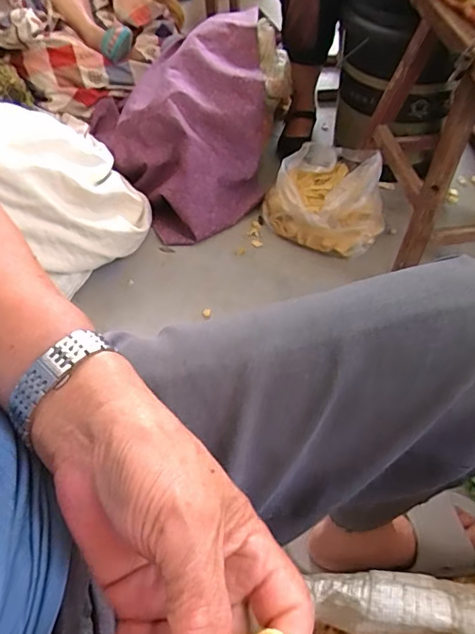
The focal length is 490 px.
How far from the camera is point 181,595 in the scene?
0.178 metres

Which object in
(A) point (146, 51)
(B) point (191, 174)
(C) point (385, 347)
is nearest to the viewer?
(C) point (385, 347)

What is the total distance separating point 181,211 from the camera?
105.5cm

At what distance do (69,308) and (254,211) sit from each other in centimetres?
91.7

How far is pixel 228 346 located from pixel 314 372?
2.34 inches

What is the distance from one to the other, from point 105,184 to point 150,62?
61.0 centimetres

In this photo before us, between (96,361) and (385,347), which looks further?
(385,347)

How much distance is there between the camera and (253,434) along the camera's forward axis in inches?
12.25

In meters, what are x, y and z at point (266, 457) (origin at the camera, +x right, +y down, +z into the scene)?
(0.019, 0.089, 0.315)

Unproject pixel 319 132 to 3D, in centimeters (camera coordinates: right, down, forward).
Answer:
(23.3, -52.6, 139.4)

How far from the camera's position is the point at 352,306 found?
1.076 feet

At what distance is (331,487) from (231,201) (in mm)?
908

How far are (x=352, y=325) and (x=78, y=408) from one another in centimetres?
17.7

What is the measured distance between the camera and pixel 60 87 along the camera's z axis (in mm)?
1373

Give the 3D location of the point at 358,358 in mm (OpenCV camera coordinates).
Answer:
(76, 25, 308)

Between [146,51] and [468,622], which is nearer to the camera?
[468,622]

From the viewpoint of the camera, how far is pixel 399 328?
31.3cm

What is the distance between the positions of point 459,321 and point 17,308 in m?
0.259

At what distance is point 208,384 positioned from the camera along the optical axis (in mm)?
312

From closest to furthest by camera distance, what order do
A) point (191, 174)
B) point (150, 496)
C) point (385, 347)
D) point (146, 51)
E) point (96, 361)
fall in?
1. point (150, 496)
2. point (96, 361)
3. point (385, 347)
4. point (191, 174)
5. point (146, 51)

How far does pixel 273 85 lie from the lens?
1.128m

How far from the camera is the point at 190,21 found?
77.62 inches

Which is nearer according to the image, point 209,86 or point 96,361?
point 96,361
